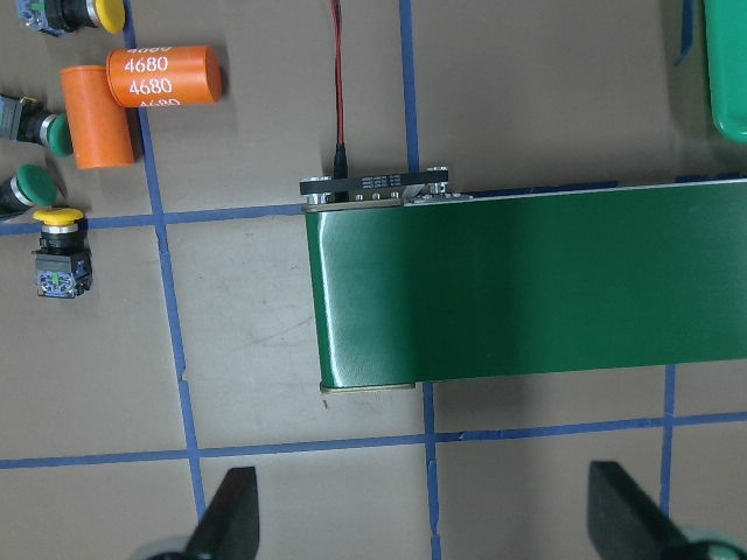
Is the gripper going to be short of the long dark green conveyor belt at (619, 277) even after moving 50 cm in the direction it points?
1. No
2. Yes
1.
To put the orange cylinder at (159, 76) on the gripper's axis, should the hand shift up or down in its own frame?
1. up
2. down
1.
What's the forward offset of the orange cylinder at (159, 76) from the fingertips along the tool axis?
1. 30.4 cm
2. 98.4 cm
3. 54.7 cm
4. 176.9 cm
1.
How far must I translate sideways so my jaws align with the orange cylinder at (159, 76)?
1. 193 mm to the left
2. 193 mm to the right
1.
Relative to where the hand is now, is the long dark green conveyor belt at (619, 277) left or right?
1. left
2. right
2.
